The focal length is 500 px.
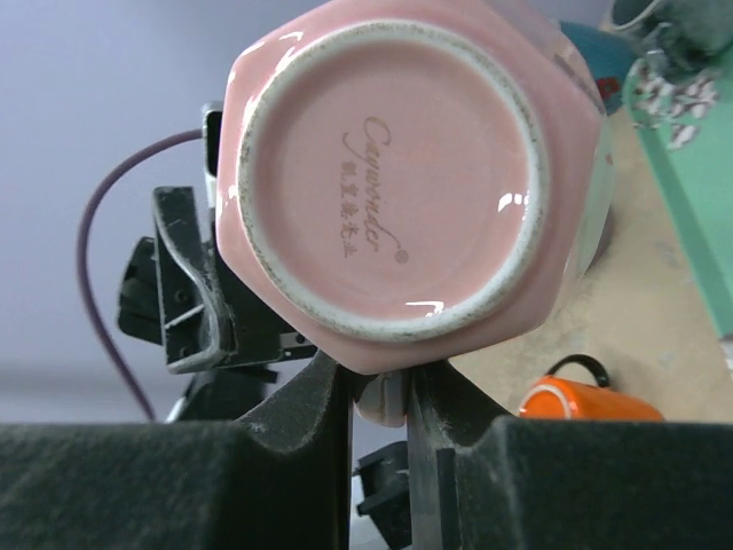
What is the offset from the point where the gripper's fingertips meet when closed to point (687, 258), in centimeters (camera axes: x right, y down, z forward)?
(24.0, -3.0, 21.7)

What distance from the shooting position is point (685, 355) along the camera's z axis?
36.1 cm

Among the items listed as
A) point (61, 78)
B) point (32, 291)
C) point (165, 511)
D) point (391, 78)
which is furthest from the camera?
point (32, 291)

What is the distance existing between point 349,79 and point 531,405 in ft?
1.189

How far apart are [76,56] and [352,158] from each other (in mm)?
666

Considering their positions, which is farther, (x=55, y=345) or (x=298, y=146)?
(x=55, y=345)

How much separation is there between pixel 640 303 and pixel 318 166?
42.7 centimetres

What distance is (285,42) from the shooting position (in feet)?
0.229

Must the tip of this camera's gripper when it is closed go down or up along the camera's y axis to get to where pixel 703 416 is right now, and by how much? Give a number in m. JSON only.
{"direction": "down", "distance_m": 0.081}

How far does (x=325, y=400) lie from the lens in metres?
0.088

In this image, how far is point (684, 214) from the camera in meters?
0.392

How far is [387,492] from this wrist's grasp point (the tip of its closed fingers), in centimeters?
33.2

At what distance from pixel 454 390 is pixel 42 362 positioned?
75.8 cm

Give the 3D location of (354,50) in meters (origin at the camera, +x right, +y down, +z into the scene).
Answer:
(-0.002, -0.030, 0.066)

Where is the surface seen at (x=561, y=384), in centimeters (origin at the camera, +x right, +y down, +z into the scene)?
(14.4, 8.1, 36.0)

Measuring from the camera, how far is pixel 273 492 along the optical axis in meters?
0.045

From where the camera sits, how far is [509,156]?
0.069 meters

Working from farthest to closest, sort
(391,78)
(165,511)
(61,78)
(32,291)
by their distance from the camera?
(32,291)
(61,78)
(391,78)
(165,511)

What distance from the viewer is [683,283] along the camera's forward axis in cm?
38.4

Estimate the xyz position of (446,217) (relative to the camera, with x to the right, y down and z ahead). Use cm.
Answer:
(1.2, -0.8, 7.2)

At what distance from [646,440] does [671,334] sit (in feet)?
1.352

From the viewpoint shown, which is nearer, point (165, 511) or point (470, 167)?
point (165, 511)

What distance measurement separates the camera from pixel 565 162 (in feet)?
0.227

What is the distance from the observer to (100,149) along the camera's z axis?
24.66 inches

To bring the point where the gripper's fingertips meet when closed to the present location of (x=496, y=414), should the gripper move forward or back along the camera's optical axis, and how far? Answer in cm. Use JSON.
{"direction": "back", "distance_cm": 6.9}

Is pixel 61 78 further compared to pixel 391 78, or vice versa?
pixel 61 78

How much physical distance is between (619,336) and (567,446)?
452 millimetres
